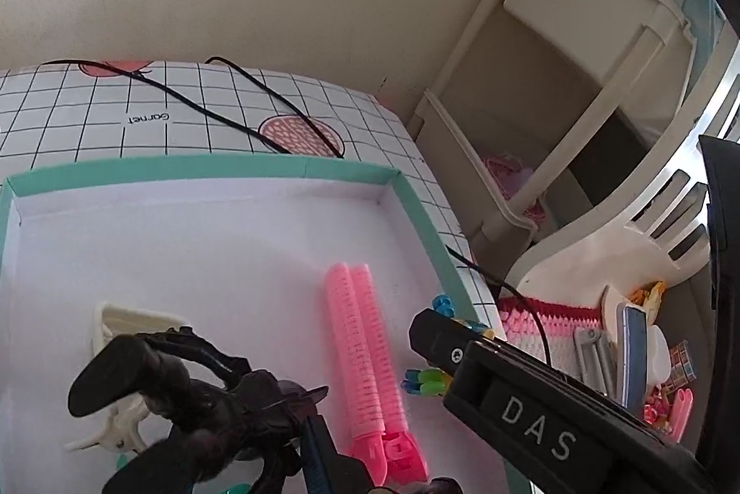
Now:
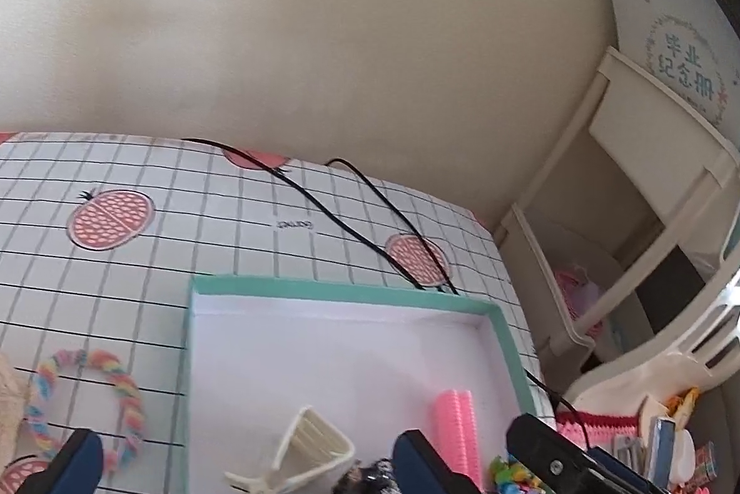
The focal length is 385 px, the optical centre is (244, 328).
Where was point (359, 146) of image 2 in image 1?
[239, 44]
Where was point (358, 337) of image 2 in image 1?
[214, 218]
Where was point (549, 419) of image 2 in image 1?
[488, 307]
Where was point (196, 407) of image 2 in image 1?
[10, 322]
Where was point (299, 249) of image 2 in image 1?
[150, 140]
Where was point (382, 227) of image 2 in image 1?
[256, 111]
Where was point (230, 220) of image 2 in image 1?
[75, 125]
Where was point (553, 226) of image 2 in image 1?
[476, 114]
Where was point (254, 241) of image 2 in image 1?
[99, 141]
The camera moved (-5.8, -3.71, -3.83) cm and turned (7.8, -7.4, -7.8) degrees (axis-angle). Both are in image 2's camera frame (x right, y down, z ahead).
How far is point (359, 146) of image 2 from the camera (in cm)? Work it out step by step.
Match in image 1: (239, 44)
Lens distortion: too large to triangulate
Depth by eye ≈ 40.0 cm
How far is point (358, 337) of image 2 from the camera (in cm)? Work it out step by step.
Match in image 1: (214, 218)
Lens distortion: small
Corrected for the turn = (214, 218) rotated by (-7.8, 7.4, 7.8) degrees = (275, 273)
Shift in x = 275 − 358 = -83 px
Pixels from centre = 275 − 244 = 31 px
Depth = (focal length × move right − pixels from centre × move ahead) ÷ shift = (385 × (-5.8) − 31 × (-3.83)) ÷ (-83) = (-2233 − (-118.73)) ÷ (-83) = -2114.27 ÷ (-83) = 25.5 cm
